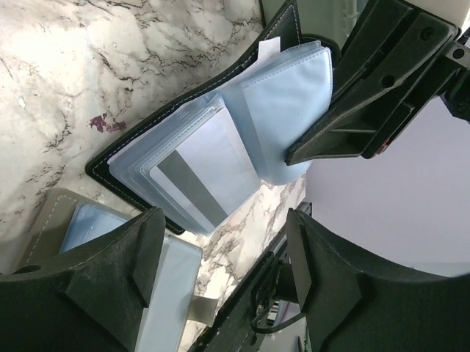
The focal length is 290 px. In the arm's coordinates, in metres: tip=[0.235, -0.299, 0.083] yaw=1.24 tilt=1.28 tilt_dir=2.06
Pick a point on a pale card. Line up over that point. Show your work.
Pale card: at (202, 176)
Where the gripper would land: (121, 205)
Gap right in the image ~ 0.016 m
Gap up in the image ~ 0.019 m
Image right, in the arm's axes = (cos(yaw), sin(yaw)) = (cos(1.24), sin(1.24)) = (0.325, 0.946)
Image up, in the arm's axes = (-sin(yaw), cos(yaw)) = (-0.946, 0.325)
Move = gap right * image right + gap up * image up = 0.016 * (0.325, 0.946) + 0.019 * (-0.946, 0.325) = (-0.013, 0.021) m
Target = tip + move = (0.235, -0.299) + (-0.013, 0.021) = (0.222, -0.278) m
Distance to move = sqrt((-0.013)**2 + 0.021**2) = 0.025 m
Lined up already (within 0.02 m)? 0.025 >= 0.02, so no
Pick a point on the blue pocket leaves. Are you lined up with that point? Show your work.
Blue pocket leaves: at (290, 95)
Where the gripper would land: (121, 205)
Gap right in the image ~ 0.031 m
Gap up in the image ~ 0.064 m
Image right, in the arm's axes = (cos(yaw), sin(yaw)) = (cos(1.24), sin(1.24)) = (0.325, 0.946)
Image up, in the arm's axes = (-sin(yaw), cos(yaw)) = (-0.946, 0.325)
Move = gap right * image right + gap up * image up = 0.031 * (0.325, 0.946) + 0.064 * (-0.946, 0.325) = (-0.050, 0.050) m
Target = tip + move = (0.235, -0.299) + (-0.050, 0.050) = (0.185, -0.249) m
Distance to move = sqrt((-0.050)**2 + 0.050**2) = 0.071 m
Lined up (within 0.02 m)? 0.071 >= 0.02, so no
